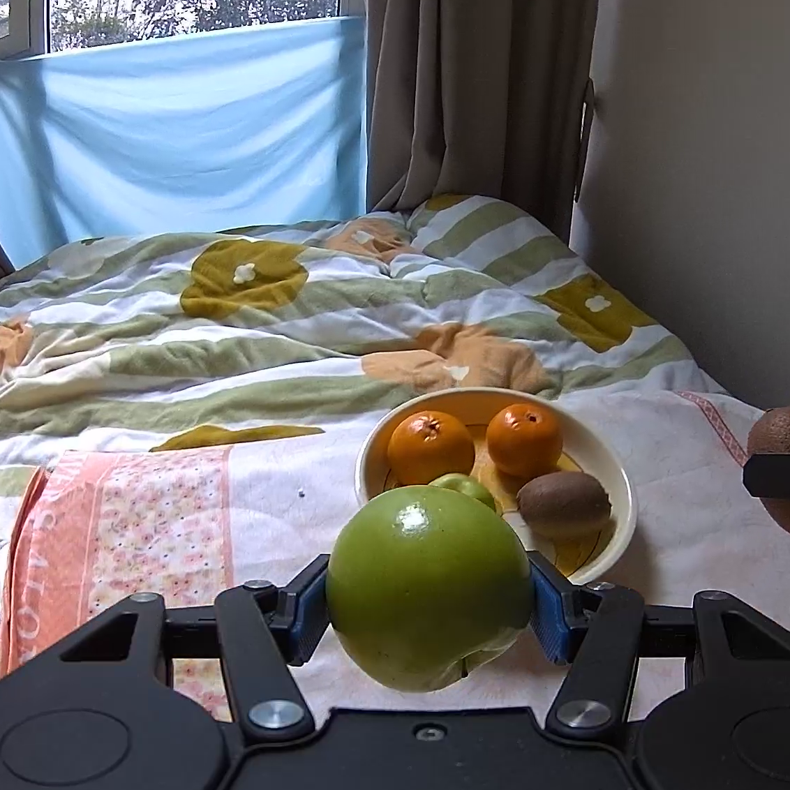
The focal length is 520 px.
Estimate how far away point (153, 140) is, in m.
1.139
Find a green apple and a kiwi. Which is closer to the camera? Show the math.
Green apple: pixel (428, 578), depth ≈ 11.4 cm
Kiwi: pixel (560, 505), depth ≈ 34.4 cm
Comparison: 11.4 < 34.4
Closer: green apple
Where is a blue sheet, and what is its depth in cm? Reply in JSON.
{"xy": [215, 130], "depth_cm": 119.1}
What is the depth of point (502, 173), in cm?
132.5
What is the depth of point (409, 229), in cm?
127.7
